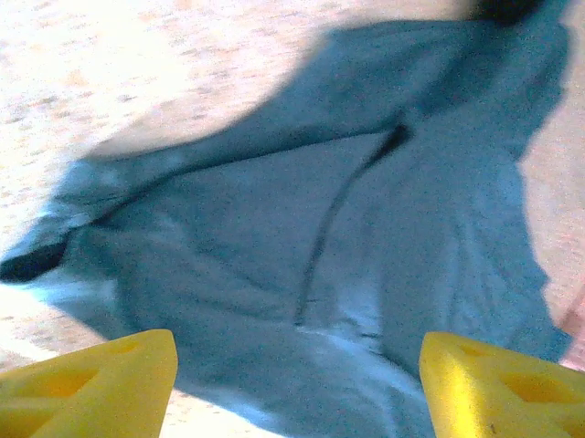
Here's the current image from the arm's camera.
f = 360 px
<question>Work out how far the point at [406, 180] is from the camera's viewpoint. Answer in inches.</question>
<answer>Approximately 11.2 in.</answer>
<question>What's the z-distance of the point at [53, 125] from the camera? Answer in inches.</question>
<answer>It's roughly 6.0 in from the lens.</answer>
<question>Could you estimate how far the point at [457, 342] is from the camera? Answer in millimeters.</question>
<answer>The camera is 81 mm from the point at [457, 342].</answer>
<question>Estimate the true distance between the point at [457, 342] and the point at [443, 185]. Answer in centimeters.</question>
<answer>Roughly 25.6 cm in a straight line.</answer>
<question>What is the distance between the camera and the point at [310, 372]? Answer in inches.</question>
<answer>It's 10.8 in away.</answer>
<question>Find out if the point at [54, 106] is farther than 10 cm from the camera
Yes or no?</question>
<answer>yes</answer>
